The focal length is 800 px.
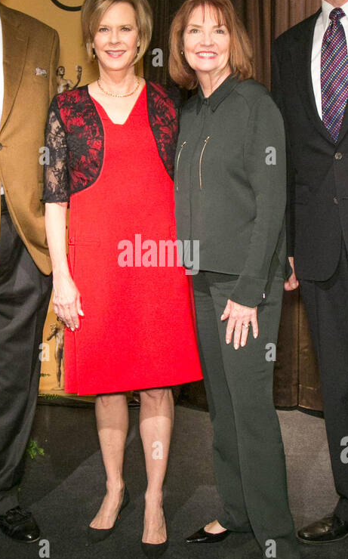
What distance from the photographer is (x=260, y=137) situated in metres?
2.29

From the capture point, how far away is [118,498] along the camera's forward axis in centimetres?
285

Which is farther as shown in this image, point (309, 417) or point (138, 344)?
point (309, 417)

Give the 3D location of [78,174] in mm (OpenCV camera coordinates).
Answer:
(-307, -337, 2554)

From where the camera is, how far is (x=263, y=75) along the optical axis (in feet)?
14.9

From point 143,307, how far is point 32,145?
0.66m

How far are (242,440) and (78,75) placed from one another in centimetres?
290

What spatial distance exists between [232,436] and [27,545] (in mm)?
846

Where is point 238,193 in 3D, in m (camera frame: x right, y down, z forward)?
(0.19, -0.25, 2.35)

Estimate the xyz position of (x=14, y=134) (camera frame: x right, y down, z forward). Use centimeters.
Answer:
(-53, -48, 265)

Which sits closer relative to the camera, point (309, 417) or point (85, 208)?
point (85, 208)

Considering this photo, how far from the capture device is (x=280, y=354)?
4519 mm

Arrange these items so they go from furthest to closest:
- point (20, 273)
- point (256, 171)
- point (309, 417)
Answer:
point (309, 417) → point (20, 273) → point (256, 171)

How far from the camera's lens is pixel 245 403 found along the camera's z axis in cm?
238

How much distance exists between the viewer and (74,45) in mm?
4609

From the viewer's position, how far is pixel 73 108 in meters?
2.54

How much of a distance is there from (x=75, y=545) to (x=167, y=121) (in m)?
1.51

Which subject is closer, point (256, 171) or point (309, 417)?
point (256, 171)

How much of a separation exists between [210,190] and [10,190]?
70cm

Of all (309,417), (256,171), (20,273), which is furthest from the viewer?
(309,417)

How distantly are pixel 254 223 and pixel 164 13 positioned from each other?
2.56 m

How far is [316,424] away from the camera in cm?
425

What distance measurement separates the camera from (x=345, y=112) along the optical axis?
2414 millimetres
